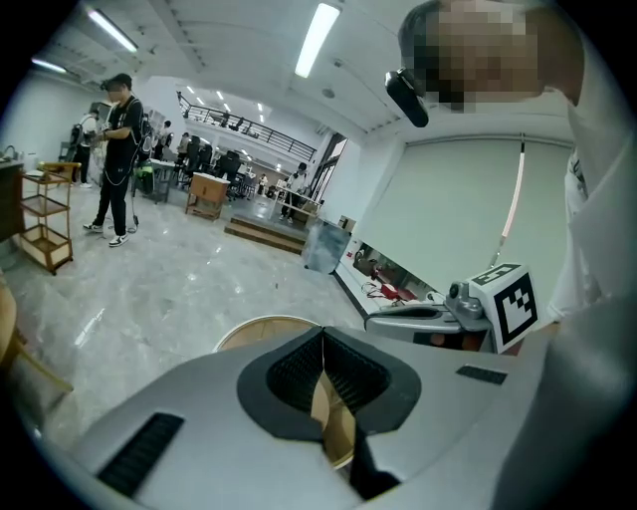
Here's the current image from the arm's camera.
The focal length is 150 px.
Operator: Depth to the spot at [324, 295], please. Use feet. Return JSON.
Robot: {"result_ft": 6.1}
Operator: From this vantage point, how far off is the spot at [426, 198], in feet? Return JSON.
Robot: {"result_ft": 5.1}
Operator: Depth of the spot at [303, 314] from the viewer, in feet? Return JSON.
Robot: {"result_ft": 4.5}
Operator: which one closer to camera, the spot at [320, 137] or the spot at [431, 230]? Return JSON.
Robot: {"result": "spot at [431, 230]"}
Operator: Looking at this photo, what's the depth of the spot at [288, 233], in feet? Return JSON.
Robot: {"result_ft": 9.7}
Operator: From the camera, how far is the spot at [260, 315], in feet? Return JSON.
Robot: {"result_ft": 3.7}
